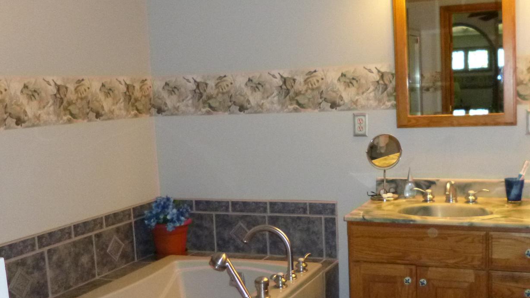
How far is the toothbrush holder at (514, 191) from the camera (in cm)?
290.4
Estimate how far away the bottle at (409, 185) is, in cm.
310.9
